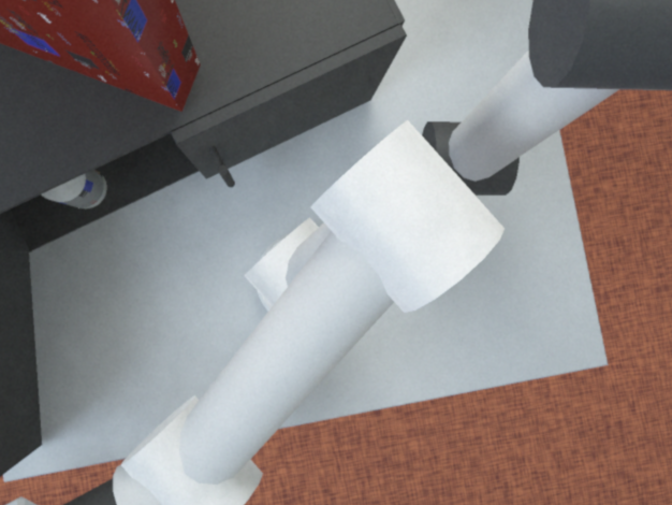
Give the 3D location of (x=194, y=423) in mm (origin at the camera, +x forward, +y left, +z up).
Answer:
(571, 132, -160)

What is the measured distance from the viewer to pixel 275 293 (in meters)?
0.647

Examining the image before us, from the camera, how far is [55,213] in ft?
2.655

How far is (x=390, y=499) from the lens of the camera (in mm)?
1475

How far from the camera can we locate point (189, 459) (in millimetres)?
575

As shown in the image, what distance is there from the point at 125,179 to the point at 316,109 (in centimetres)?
28.7

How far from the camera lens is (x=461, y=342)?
865 mm

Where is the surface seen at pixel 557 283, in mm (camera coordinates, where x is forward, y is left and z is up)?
(879, -311, -42)

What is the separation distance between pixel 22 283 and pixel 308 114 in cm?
43.3

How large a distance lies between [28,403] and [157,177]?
336 millimetres

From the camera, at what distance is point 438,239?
0.417 metres

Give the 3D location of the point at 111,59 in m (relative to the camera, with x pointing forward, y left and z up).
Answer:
(0.478, 0.182, 0.156)

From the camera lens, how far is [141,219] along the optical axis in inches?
32.57

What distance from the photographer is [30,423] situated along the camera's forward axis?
0.775 meters

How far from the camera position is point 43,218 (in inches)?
31.80
